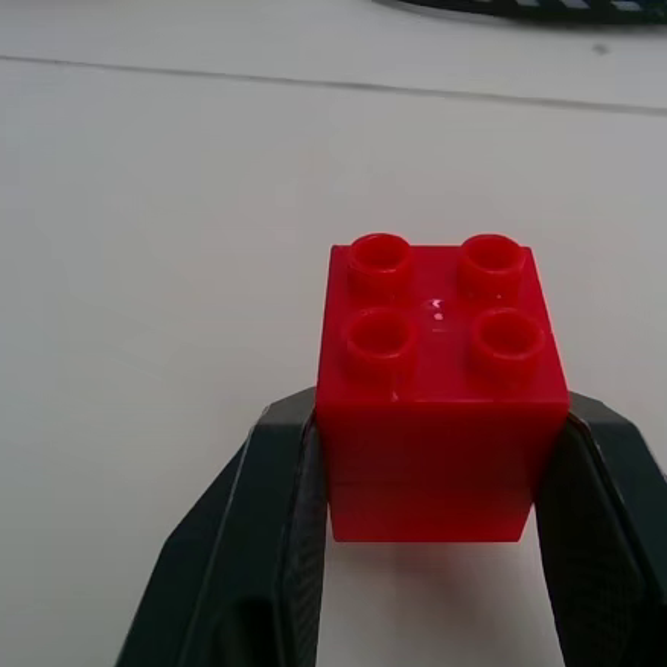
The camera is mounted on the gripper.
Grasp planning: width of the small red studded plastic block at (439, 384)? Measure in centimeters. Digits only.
3.1

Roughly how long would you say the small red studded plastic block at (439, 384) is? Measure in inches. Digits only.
1.9

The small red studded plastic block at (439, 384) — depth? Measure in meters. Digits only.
0.076

